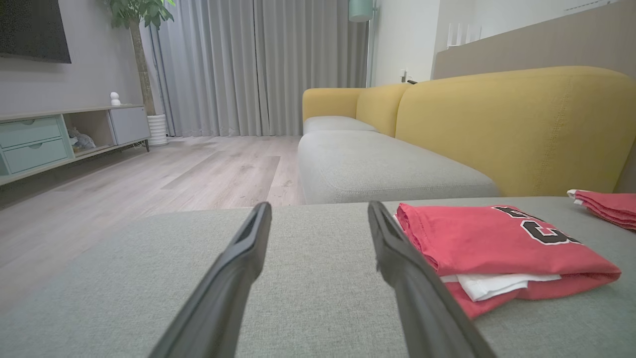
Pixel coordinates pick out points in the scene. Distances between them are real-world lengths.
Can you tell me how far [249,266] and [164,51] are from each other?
4.175m

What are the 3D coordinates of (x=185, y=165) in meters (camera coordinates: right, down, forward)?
(-1.158, -0.206, 2.105)

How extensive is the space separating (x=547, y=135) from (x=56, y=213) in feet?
6.989

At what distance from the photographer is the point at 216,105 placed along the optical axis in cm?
346.5

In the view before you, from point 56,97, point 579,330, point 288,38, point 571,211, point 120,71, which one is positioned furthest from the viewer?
point 288,38

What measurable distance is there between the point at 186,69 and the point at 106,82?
1.132 meters

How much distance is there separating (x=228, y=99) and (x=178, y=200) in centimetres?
249.3

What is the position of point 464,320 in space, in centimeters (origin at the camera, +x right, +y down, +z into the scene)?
(3.5, 3.1, 5.6)

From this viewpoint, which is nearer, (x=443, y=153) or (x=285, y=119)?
(x=443, y=153)

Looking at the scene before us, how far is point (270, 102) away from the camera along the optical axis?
137.96 inches

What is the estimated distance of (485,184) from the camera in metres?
0.729

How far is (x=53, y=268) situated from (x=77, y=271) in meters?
0.862

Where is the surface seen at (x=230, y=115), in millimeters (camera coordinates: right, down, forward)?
(-1272, -1083, 3521)

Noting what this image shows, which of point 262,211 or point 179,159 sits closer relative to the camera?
point 262,211

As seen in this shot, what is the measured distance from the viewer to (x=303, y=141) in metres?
1.426

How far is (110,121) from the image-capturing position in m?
2.043

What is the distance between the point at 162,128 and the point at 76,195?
161.5 cm

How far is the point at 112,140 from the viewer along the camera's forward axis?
6.881ft

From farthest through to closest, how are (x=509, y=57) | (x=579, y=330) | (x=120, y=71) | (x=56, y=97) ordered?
1. (x=120, y=71)
2. (x=56, y=97)
3. (x=509, y=57)
4. (x=579, y=330)

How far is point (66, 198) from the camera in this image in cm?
141.6

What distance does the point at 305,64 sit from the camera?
3369 mm

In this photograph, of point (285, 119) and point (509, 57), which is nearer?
point (509, 57)

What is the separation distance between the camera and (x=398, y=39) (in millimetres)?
2315
